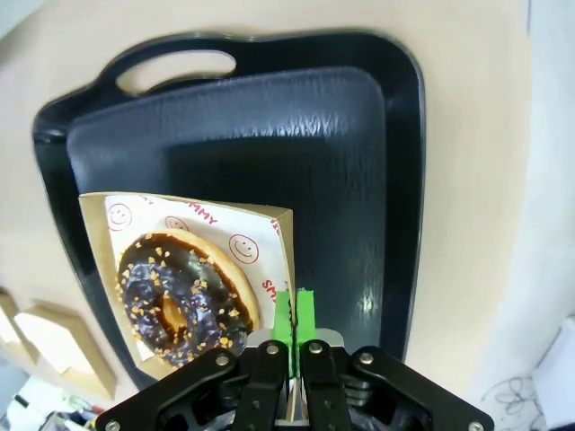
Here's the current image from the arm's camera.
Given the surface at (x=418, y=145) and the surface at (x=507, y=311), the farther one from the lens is the surface at (x=507, y=311).
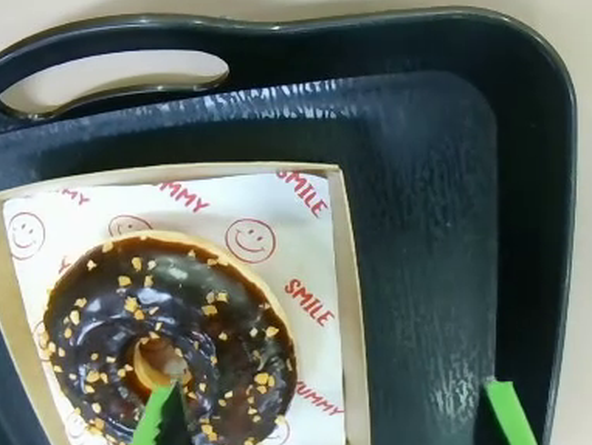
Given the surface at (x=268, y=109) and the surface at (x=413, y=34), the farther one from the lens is the surface at (x=268, y=109).
